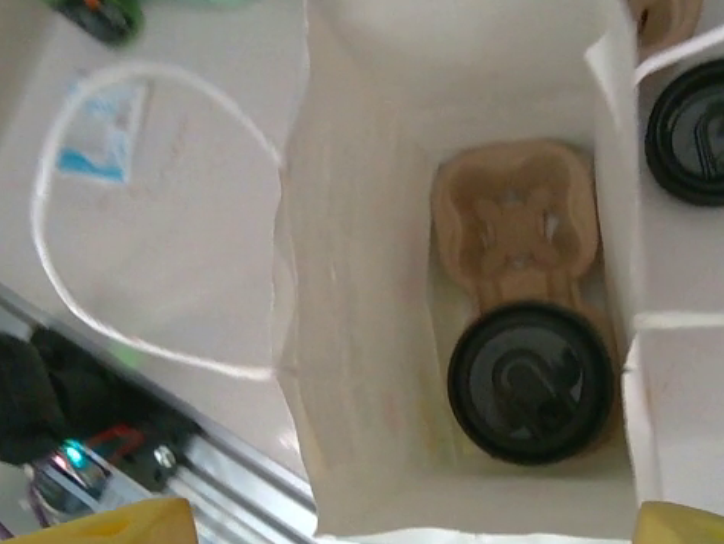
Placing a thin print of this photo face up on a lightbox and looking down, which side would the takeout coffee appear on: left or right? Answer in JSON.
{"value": "right"}

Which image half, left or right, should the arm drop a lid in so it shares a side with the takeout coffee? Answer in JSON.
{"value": "right"}

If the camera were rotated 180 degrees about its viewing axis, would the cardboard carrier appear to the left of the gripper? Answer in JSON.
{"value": "yes"}

